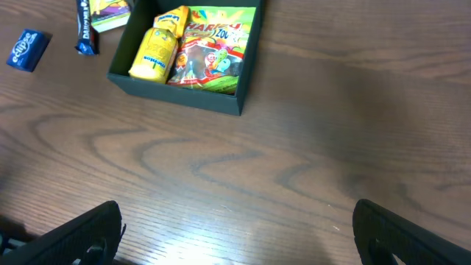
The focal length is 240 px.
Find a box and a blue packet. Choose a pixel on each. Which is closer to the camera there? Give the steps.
Box: at (223, 103), depth ≈ 35.1 cm
Blue packet: at (33, 40), depth ≈ 43.9 cm
Depths: 35.1 < 43.9
Closer to the camera: box
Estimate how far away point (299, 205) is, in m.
0.353
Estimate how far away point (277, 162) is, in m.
0.371
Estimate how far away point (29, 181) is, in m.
0.393
